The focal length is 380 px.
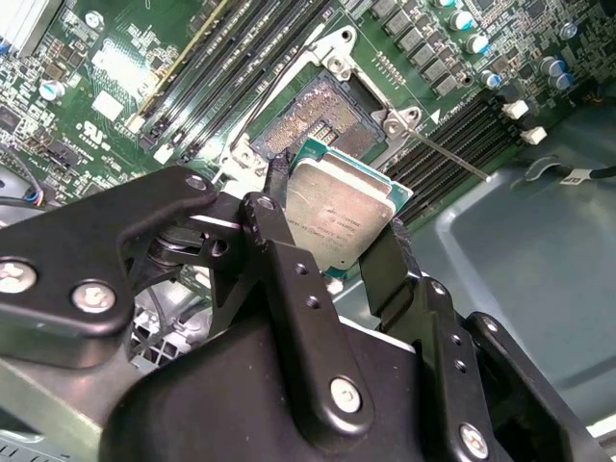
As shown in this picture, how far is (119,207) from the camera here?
86 mm

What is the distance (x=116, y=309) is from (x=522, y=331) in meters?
0.162

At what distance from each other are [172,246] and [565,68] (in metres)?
0.218

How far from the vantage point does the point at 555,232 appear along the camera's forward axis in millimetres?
182

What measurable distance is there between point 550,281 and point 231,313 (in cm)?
14.5

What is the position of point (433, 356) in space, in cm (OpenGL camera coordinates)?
(3.0, -3.0, -9.0)

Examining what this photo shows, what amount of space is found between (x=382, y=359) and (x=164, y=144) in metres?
0.167

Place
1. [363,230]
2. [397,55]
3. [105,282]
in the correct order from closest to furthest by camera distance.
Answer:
1. [105,282]
2. [363,230]
3. [397,55]

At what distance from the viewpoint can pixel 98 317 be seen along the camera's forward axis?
62 millimetres

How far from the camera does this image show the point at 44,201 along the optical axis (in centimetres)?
22.2

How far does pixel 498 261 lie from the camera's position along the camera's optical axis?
0.642 feet

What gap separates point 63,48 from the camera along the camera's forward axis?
0.621 ft

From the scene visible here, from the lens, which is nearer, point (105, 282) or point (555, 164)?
point (105, 282)

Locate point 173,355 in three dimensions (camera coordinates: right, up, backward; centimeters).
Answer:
(-10.7, -10.3, -30.6)

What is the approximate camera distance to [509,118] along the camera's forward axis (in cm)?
20.6

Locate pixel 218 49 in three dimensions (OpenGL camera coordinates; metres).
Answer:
(-0.044, 0.089, -0.190)

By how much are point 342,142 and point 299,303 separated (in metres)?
0.153

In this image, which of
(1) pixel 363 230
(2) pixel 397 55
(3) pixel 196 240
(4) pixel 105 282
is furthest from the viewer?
(2) pixel 397 55

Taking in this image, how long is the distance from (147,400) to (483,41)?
0.681 feet

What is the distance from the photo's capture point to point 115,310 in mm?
64

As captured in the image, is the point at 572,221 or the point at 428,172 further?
the point at 428,172

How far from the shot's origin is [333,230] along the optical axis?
0.489 feet

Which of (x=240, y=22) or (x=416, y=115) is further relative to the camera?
(x=416, y=115)
